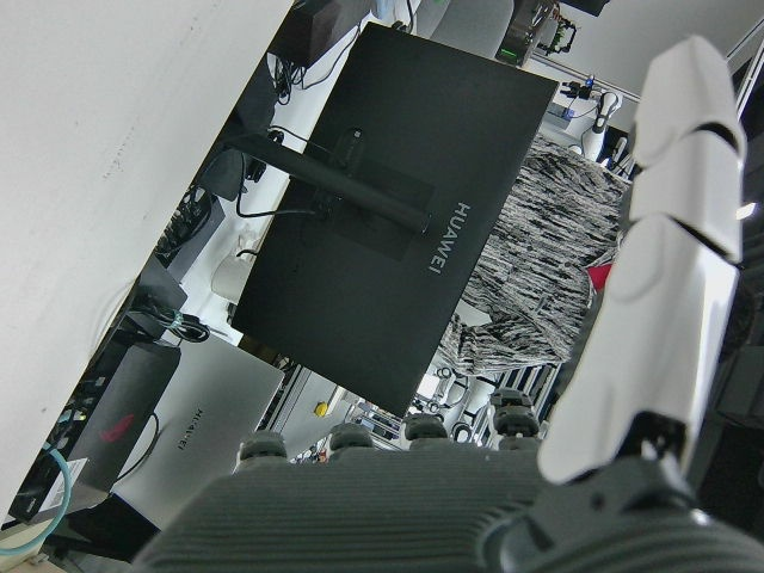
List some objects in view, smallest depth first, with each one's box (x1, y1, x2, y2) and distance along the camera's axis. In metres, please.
- teal cable: [0, 444, 73, 556]; 0.679 m
- black box: [267, 0, 372, 68]; 0.767 m
- black cable: [130, 297, 210, 343]; 0.808 m
- black monitor: [233, 25, 556, 415]; 0.819 m
- black cable: [272, 57, 306, 105]; 0.885 m

